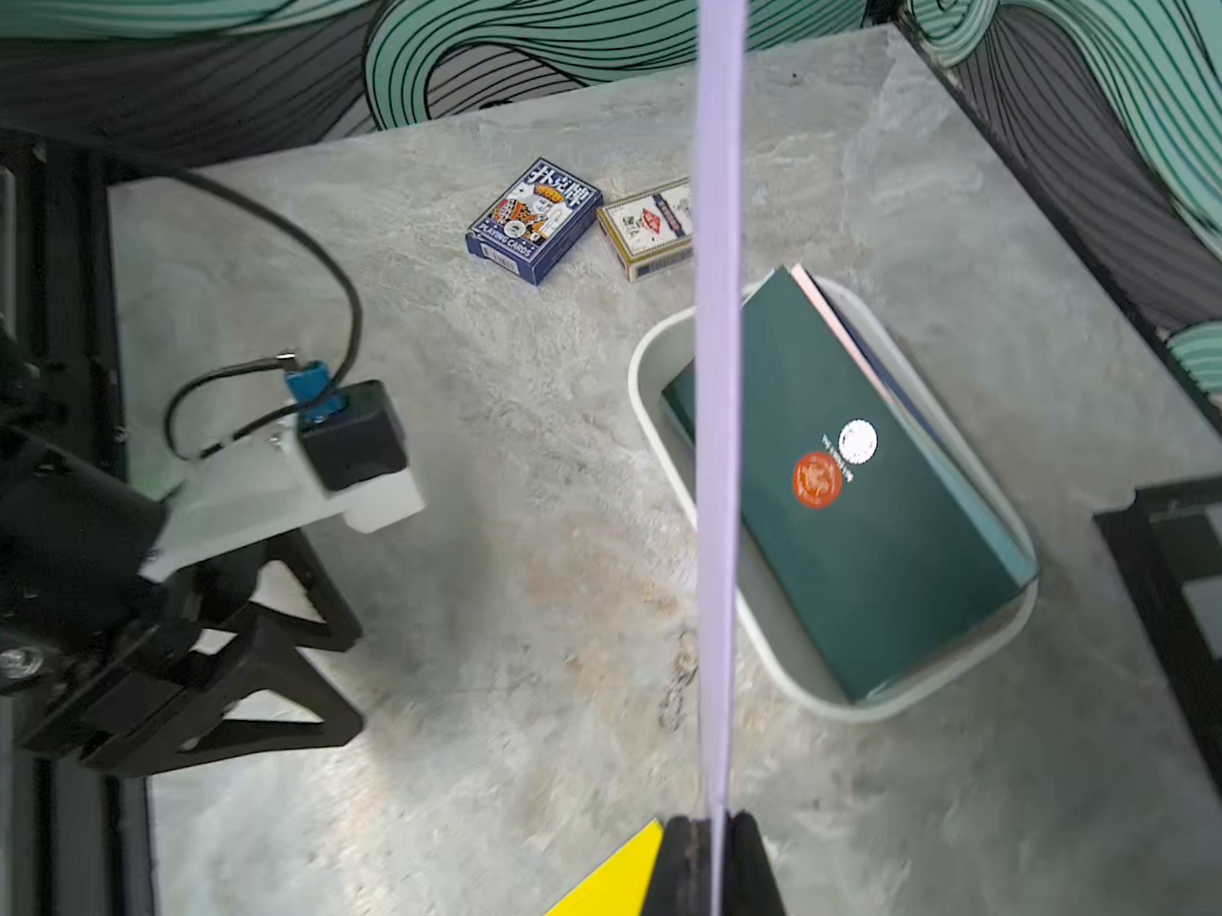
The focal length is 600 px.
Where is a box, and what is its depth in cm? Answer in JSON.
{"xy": [528, 228], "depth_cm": 45.6}
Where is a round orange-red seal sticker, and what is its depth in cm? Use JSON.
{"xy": [818, 479], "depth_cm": 34.8}
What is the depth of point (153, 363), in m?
0.412
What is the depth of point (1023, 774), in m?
0.339
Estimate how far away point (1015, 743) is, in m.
0.345
